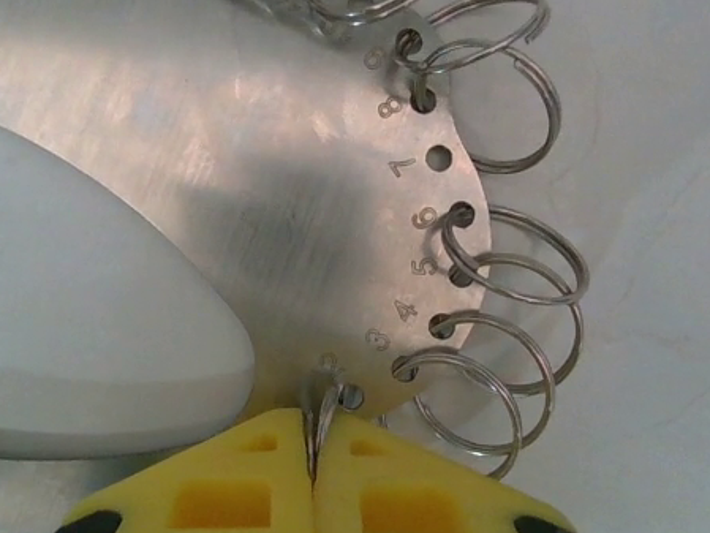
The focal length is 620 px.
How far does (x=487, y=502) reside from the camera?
7.0 centimetres

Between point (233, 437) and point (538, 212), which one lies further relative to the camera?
point (538, 212)

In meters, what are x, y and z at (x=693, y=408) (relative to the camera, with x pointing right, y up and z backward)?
(0.060, -0.025, -0.116)

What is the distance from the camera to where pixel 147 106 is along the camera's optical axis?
0.10m

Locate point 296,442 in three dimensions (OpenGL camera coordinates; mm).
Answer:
(-8, -23, -82)

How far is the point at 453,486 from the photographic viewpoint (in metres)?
0.07

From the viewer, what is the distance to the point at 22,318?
0.10 m

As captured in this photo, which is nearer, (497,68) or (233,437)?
(233,437)

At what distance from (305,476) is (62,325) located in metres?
0.05

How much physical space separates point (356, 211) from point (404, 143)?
0.01m

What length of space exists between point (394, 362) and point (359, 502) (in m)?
0.04

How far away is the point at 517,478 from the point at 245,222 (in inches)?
2.54

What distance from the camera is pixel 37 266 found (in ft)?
0.31

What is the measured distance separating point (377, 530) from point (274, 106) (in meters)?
0.06

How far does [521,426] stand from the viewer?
0.346 feet

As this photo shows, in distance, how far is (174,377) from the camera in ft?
0.33

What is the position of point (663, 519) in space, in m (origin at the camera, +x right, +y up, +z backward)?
(0.054, -0.044, -0.116)

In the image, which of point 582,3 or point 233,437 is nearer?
point 233,437

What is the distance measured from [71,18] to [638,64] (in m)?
0.10

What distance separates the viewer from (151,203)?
0.10 m

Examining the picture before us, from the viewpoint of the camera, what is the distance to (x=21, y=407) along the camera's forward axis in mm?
96
